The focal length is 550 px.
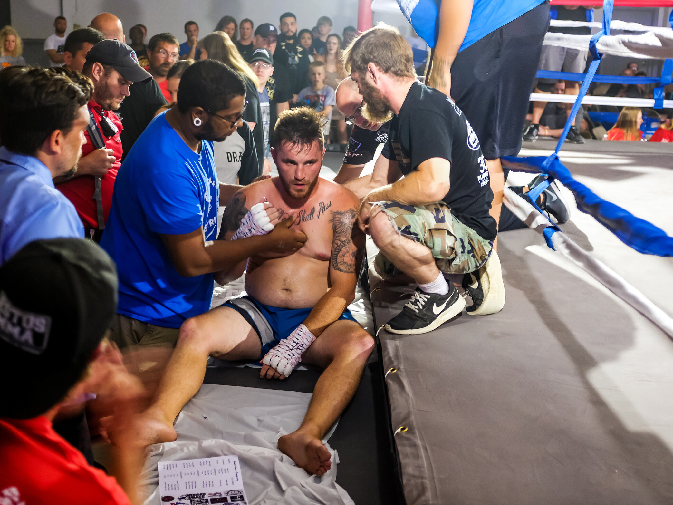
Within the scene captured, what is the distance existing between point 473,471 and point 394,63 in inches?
58.9

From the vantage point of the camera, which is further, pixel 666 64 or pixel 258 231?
pixel 666 64

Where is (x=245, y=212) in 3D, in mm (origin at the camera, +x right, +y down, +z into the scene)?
(-415, -181, 2482)

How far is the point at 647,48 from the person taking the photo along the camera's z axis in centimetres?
282

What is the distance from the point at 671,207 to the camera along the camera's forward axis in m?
3.30

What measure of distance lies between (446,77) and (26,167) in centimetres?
178

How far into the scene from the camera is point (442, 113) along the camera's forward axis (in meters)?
2.14

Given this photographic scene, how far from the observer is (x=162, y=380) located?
203 cm

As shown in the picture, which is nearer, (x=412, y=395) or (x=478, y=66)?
(x=412, y=395)

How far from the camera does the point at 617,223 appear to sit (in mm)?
1832

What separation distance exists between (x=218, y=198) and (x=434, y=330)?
115 cm

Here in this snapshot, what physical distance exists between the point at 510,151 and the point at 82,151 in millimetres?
2049

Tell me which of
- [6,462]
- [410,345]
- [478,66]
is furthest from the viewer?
[478,66]

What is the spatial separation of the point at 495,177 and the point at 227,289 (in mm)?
1578

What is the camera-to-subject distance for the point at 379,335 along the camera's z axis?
7.41ft

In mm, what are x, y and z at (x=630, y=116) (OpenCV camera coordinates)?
(3268, -1509, 6223)

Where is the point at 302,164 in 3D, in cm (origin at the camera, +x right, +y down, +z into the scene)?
(-15, -38, 236)

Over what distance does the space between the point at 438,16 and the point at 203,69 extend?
3.52 ft

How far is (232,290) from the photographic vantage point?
3.11 metres

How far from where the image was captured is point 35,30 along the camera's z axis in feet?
31.9

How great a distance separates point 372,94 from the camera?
2268mm

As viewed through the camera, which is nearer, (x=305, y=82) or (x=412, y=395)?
(x=412, y=395)

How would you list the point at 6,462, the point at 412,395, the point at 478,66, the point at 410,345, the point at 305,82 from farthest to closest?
1. the point at 305,82
2. the point at 478,66
3. the point at 410,345
4. the point at 412,395
5. the point at 6,462
